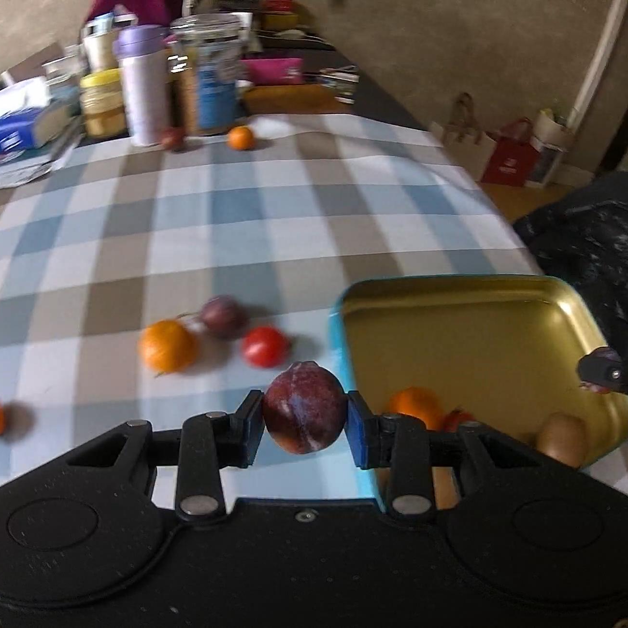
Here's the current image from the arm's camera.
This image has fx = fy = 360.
<question>How far back from the lens is the tray?</question>
<answer>0.353 m</answer>
<question>i wonder if the plum is wider than 0.02 m
Answer yes or no.</question>
<answer>yes</answer>
<question>Let me know the depth of the table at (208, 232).</question>
<answer>0.373 m</answer>
